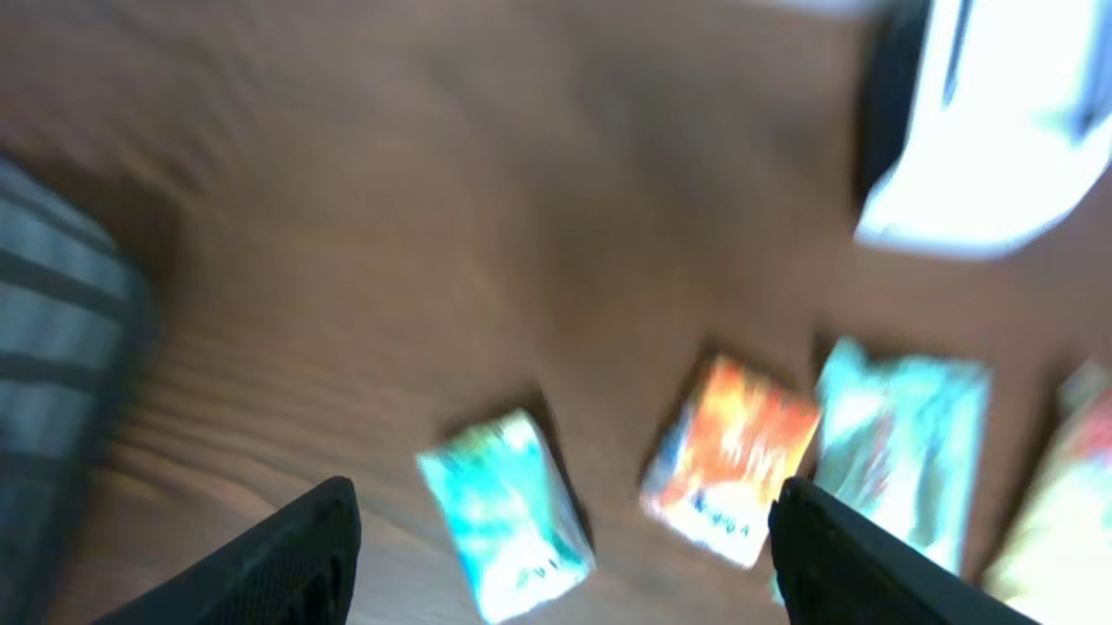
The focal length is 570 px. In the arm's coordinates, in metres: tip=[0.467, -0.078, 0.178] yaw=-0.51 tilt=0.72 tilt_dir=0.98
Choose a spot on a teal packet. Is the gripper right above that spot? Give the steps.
Teal packet: at (492, 476)
Going straight down, the gripper lands at: (534, 483)
Error right in the picture ≈ -0.018 m
Error up in the picture ≈ 0.003 m
Picture right, in the arm's axes = (cos(yaw), sin(yaw)) = (cos(-0.51), sin(-0.51)) = (0.873, -0.488)
Picture up, in the arm's axes = (-sin(yaw), cos(yaw)) = (0.488, 0.873)
Move = error right · picture right + error up · picture up = -0.018 · (0.873, -0.488) + 0.003 · (0.488, 0.873) = (-0.014, 0.011) m
Goal = tip + move = (0.467, -0.078) + (-0.014, 0.011) = (0.453, -0.067) m
Distance to move = √((-0.014)² + 0.011²) = 0.018 m
Lined up (within 0.02 m)? 0.018 < 0.02, so yes
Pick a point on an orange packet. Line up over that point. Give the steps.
Orange packet: at (732, 452)
Going straight down, the gripper lands at: (534, 483)
Error right in the picture ≈ 0.084 m
Error up in the picture ≈ 0.013 m
Picture right, in the arm's axes = (cos(yaw), sin(yaw)) = (cos(-0.51), sin(-0.51)) = (0.873, -0.488)
Picture up, in the arm's axes = (-sin(yaw), cos(yaw)) = (0.488, 0.873)
Move = error right · picture right + error up · picture up = 0.084 · (0.873, -0.488) + 0.013 · (0.488, 0.873) = (0.080, -0.030) m
Goal = tip + move = (0.467, -0.078) + (0.080, -0.030) = (0.547, -0.108) m
Distance to move = √(0.080² + (-0.030)²) = 0.085 m
Already lined up (within 0.02 m)? 0.085 ≥ 0.02, so no
